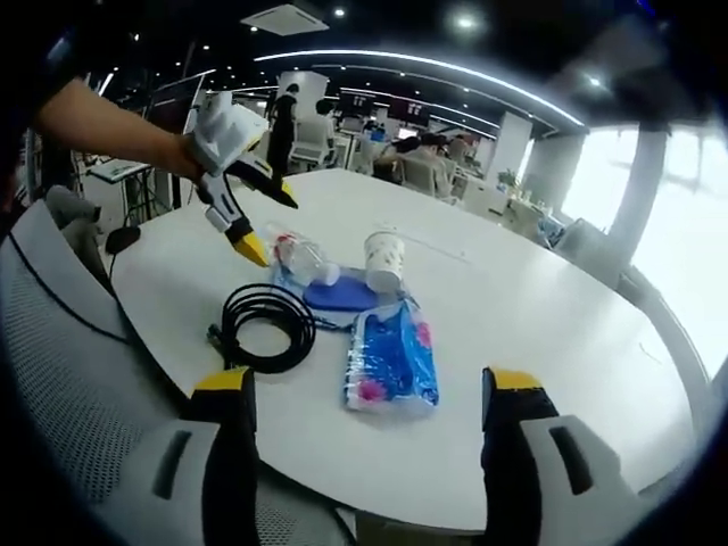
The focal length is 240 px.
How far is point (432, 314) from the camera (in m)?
0.377
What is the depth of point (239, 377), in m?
0.089
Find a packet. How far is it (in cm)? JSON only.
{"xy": [390, 355], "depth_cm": 26.3}
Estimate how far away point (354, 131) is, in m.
3.342
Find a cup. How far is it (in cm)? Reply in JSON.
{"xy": [383, 262], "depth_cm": 35.6}
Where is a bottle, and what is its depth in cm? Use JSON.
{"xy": [298, 256], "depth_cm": 35.3}
